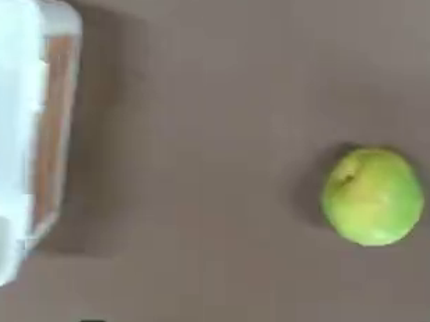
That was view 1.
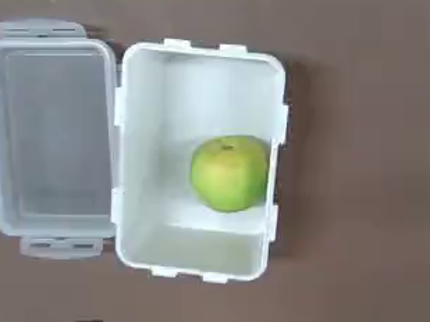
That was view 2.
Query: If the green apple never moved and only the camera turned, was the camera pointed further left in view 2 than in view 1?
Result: no
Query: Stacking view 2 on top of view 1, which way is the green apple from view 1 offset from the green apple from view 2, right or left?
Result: right
